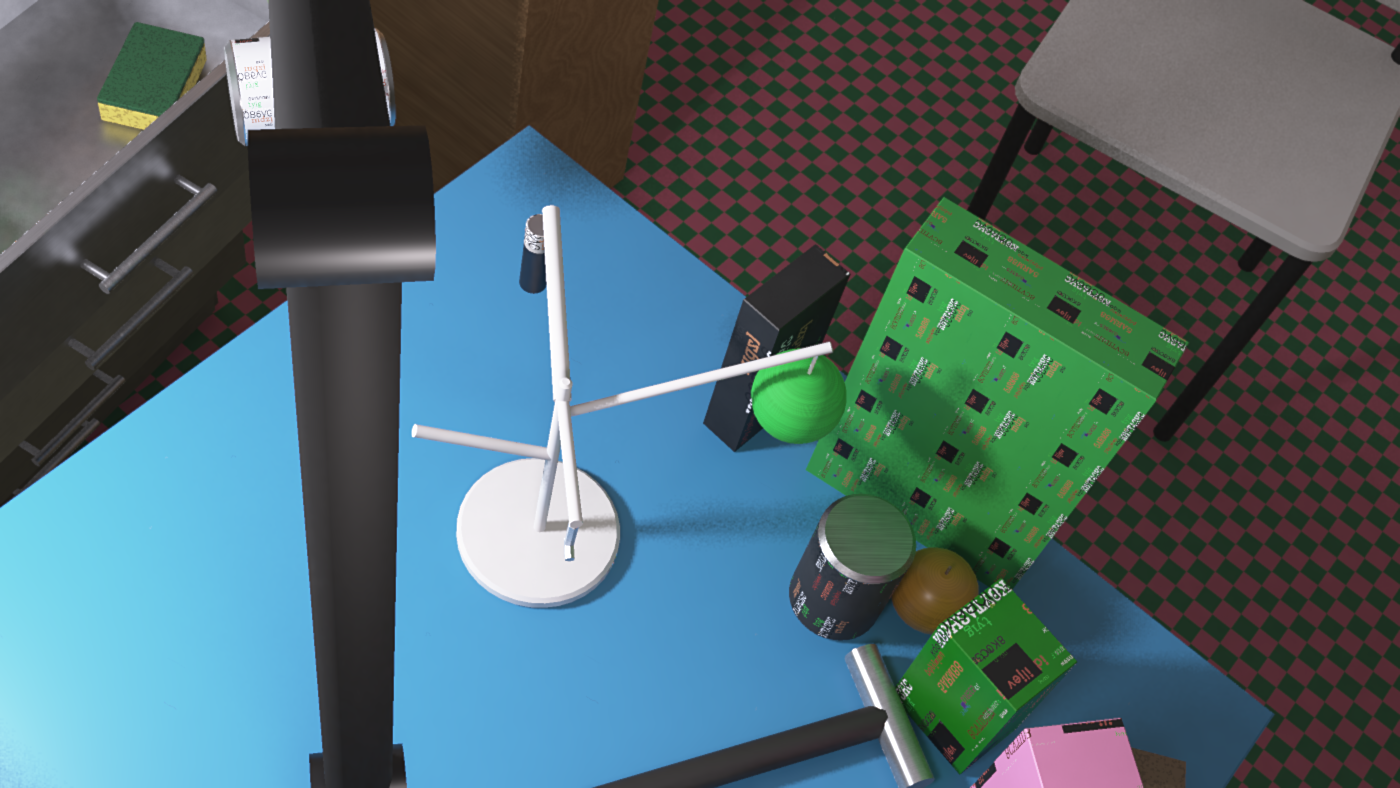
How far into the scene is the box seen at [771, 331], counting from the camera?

1.19 m

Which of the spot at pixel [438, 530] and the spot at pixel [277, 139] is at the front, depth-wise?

The spot at pixel [277, 139]

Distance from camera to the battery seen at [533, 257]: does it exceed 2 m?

No

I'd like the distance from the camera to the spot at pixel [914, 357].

1.16 m

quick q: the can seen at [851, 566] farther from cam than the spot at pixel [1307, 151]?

No

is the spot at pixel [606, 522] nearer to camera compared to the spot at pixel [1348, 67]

Yes

